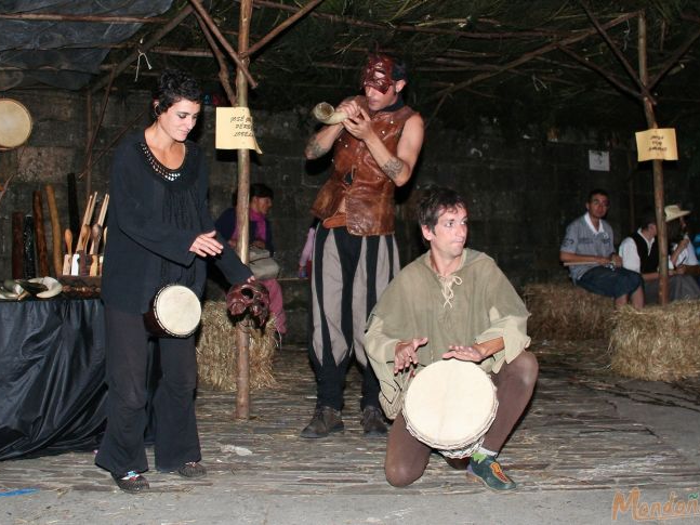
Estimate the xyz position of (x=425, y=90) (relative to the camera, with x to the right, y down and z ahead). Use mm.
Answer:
(746, -1694, 8543)

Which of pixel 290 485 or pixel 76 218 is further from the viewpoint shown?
pixel 76 218

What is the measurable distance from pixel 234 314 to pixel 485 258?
3.82 feet

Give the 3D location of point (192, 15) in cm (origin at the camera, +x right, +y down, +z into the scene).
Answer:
(-113, -176, 621)

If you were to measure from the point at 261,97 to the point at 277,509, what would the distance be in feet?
19.1

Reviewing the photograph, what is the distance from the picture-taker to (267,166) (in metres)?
9.43

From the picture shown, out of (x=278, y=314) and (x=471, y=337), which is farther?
(x=278, y=314)

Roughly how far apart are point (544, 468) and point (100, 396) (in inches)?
91.0

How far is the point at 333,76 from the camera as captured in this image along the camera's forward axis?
7.95 metres

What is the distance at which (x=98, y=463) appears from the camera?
3.86 metres

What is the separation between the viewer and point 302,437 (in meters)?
4.76

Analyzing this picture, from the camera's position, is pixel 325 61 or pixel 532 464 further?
pixel 325 61

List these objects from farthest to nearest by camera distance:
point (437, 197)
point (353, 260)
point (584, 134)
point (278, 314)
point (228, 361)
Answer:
point (584, 134), point (278, 314), point (228, 361), point (353, 260), point (437, 197)

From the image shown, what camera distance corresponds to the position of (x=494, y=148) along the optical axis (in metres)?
10.5

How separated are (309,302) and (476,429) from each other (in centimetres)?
167

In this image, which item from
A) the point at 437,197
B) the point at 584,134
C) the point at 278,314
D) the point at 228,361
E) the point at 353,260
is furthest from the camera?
the point at 584,134

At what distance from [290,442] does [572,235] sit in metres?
4.94

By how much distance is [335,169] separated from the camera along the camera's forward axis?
191 inches

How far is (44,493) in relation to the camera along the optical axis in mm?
3792

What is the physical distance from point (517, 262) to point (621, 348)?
388 centimetres

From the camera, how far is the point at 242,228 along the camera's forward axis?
5207 mm

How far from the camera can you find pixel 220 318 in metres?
6.58

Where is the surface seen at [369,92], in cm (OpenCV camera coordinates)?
(10, -91, 466)
